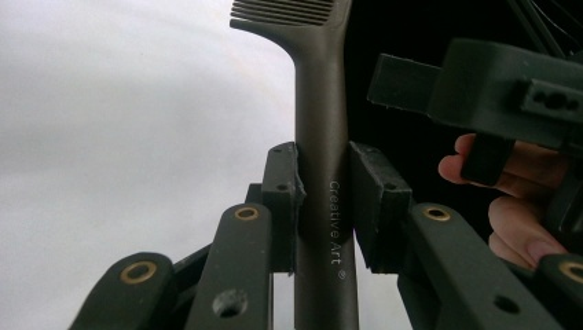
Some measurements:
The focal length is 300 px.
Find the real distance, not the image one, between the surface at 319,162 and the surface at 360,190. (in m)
0.015
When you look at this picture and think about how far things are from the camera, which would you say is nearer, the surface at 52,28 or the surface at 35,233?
surface at 35,233
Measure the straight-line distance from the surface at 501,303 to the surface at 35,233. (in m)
0.155
